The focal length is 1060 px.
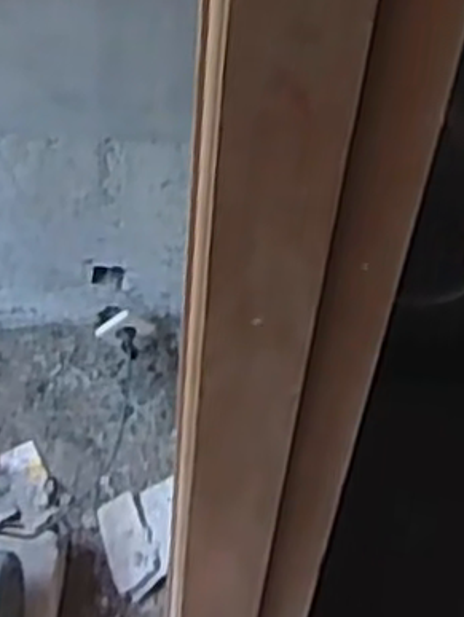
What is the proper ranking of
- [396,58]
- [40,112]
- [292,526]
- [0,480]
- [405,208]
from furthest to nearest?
[0,480], [40,112], [292,526], [405,208], [396,58]

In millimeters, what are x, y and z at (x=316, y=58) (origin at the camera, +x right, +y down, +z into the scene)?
(34, -100, 417)

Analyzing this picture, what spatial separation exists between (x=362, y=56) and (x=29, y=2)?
1074mm

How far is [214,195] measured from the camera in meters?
0.474

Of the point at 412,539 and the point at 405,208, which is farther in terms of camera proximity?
the point at 412,539

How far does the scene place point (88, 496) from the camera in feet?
5.820

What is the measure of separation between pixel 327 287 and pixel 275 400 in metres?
0.097

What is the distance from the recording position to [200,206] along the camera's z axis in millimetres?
484

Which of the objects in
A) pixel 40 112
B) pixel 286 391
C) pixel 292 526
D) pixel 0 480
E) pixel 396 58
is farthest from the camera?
pixel 0 480

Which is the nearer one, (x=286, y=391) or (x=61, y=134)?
(x=286, y=391)

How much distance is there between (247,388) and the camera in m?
0.582

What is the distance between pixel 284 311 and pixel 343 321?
0.033m

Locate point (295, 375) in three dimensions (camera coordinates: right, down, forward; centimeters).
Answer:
(3.4, 3.5, 57.1)

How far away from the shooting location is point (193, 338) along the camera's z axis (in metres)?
0.556

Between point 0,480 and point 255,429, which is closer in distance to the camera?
point 255,429

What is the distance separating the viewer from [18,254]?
1773 mm

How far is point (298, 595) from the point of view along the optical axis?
77.5cm

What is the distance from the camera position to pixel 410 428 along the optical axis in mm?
1639

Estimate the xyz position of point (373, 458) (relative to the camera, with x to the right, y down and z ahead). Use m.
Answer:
(0.214, 0.224, 1.644)

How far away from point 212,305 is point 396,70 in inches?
6.22

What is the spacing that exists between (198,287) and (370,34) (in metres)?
0.167

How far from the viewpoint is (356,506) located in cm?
164.2

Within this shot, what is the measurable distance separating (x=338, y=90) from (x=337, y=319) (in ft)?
0.487
